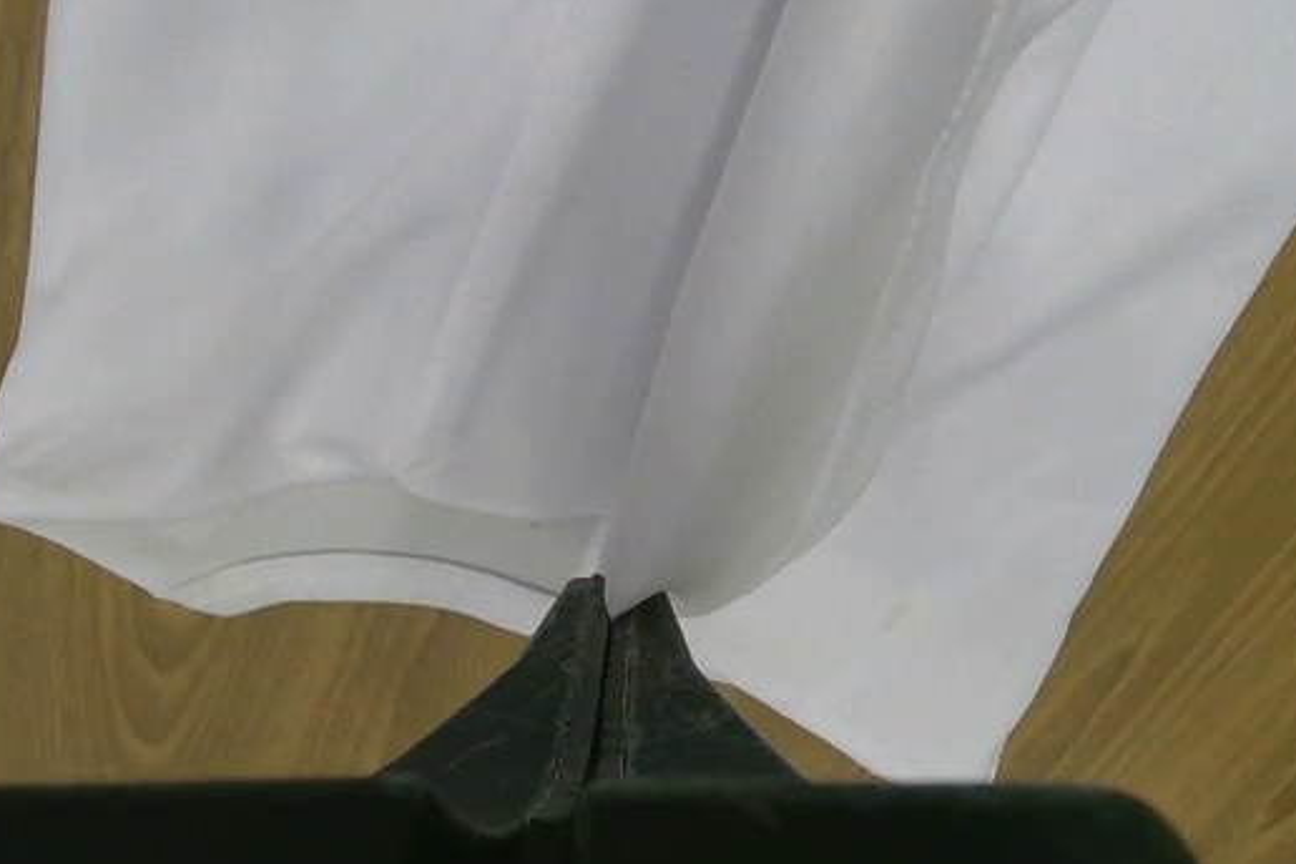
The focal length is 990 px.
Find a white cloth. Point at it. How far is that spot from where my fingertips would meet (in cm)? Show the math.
Where the fingertips would meet: pixel (618, 598), depth ≈ 14.9 cm
White cloth: pixel (769, 249), depth ≈ 16.4 cm
Forward = object depth - fingertip depth = 16.4 - 14.9 = 1.5 cm
Right of the fingertips ≈ 2.5 cm
Down from the fingertips ≈ -5.7 cm
Straight-line distance = sqrt(forward^2 + right^2 + down^2) = sqrt(1.5^2 + 2.5^2 + (-5.7)^2) = 6.4 cm
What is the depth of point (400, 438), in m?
0.205
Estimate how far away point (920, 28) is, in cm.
15.5
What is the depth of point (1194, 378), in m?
0.195
